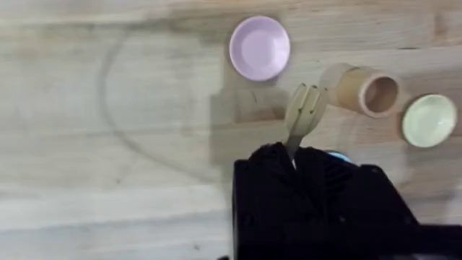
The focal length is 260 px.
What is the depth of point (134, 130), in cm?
36.5
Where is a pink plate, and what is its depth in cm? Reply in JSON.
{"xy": [260, 42], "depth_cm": 34.4}
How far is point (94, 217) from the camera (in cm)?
39.5
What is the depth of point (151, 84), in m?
0.350
